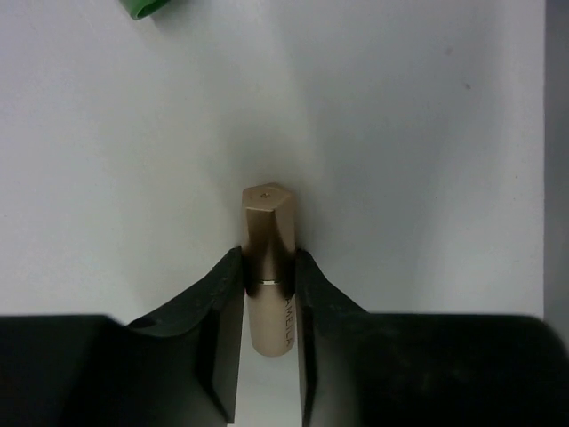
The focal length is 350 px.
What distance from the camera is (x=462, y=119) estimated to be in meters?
0.114

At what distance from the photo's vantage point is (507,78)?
4.19 inches

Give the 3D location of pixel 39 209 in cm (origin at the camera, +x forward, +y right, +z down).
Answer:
(14.1, -10.1, -0.2)

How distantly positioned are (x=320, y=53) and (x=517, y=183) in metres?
0.086

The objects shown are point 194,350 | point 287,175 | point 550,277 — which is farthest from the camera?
point 550,277

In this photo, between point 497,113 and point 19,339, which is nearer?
point 19,339

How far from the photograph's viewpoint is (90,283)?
164mm

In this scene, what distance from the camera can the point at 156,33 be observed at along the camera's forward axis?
0.103 m

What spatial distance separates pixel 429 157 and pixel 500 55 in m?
0.036

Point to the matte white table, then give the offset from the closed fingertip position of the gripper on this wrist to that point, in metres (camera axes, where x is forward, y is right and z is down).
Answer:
(427, 133), offset (-0.032, 0.054, -0.046)

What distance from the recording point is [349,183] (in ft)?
0.422

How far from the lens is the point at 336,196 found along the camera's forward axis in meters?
0.132

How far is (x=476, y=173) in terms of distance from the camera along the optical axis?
0.125 meters

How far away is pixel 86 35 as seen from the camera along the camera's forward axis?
104 mm

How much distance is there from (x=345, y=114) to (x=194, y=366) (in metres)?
0.087

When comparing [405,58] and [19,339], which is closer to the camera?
[19,339]

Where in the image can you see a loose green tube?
[142, 7]

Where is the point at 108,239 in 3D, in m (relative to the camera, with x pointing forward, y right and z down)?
(0.148, -0.077, 0.011)

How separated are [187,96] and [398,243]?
98mm
